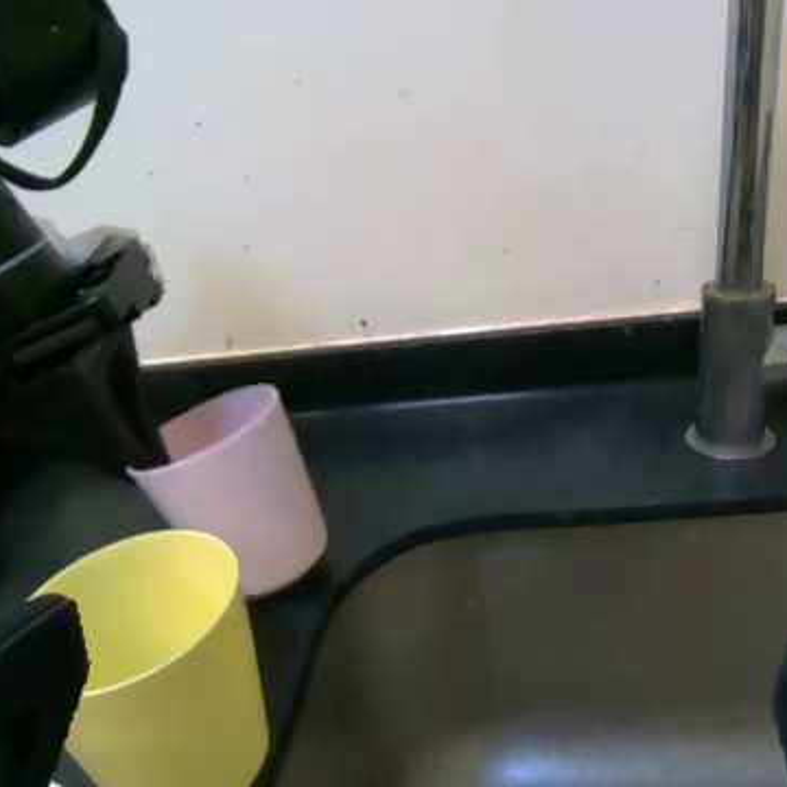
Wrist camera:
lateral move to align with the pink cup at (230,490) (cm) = left by 10
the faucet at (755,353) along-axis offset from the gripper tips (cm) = 27
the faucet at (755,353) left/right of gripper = right
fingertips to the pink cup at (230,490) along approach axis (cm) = 16
